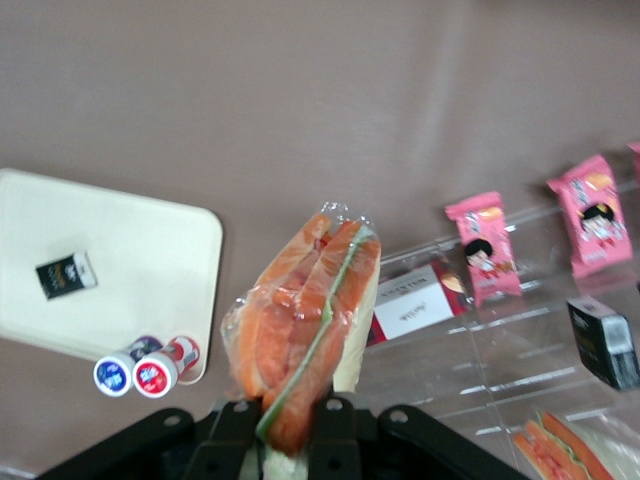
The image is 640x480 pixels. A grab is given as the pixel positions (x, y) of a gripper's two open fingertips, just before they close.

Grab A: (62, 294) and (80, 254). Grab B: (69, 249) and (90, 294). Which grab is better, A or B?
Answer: B

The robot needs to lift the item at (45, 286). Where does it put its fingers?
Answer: [[62, 251], [80, 297]]

